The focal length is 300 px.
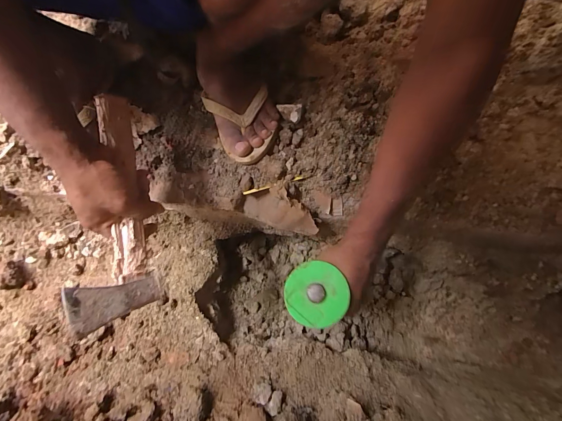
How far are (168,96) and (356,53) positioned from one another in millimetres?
332

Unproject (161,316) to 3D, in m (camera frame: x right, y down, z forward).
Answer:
(-0.220, 0.197, 0.553)

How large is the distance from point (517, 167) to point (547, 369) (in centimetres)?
48.6

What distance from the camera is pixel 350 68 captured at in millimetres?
490

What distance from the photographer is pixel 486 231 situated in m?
0.530

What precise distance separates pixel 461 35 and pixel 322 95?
0.244 meters

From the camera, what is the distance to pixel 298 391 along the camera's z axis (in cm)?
48.3

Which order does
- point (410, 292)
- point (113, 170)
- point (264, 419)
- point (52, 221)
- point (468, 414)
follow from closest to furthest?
point (113, 170) < point (264, 419) < point (468, 414) < point (52, 221) < point (410, 292)

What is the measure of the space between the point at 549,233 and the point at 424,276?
230mm

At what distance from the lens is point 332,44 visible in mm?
507

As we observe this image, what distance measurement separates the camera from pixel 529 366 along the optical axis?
65.1cm

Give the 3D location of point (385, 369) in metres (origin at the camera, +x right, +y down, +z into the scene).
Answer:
(0.186, 0.284, 0.534)

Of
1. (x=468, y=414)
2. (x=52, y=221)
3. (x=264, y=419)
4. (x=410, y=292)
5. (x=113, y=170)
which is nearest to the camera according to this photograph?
(x=113, y=170)

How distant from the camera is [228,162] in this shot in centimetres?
48.1

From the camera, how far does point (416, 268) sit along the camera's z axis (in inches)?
26.15

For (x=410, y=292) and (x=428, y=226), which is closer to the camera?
(x=428, y=226)

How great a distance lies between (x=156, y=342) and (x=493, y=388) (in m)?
0.617

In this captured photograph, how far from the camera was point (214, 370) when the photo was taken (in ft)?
1.664

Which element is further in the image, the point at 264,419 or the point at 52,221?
the point at 52,221

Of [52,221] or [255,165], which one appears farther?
[52,221]

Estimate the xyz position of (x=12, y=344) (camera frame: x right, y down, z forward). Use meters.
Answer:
(-0.453, 0.226, 0.504)

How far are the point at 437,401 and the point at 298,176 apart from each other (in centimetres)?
43.0

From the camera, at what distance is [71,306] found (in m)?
0.316
